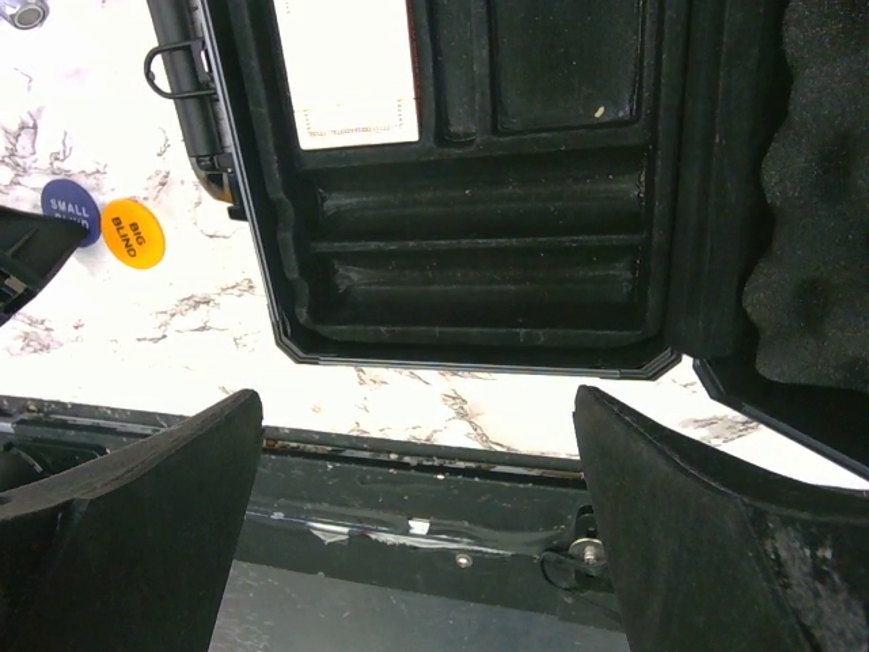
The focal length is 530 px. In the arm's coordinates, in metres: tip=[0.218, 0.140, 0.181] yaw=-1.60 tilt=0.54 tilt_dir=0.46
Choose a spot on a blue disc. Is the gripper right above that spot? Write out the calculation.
Blue disc: pixel (68, 200)
Spot straight below the gripper: (507, 258)
Offset right in the picture ≈ -0.309 m
Offset up in the picture ≈ 0.022 m
Picture right, in the arm's axes = (cos(yaw), sin(yaw)) = (cos(-1.60), sin(-1.60)) = (-0.029, -1.000)
Picture up, in the arm's axes = (-sin(yaw), cos(yaw)) = (1.000, -0.029)
Move = offset right · picture right + offset up · picture up = -0.309 · (-0.029, -1.000) + 0.022 · (1.000, -0.029) = (0.031, 0.308) m
Goal = tip + move = (0.218, 0.140) + (0.031, 0.308) = (0.249, 0.448) m
Length of the move = √(0.031² + 0.308²) = 0.310 m
Lined up (within 0.02 m)? 0.310 ≥ 0.02, so no
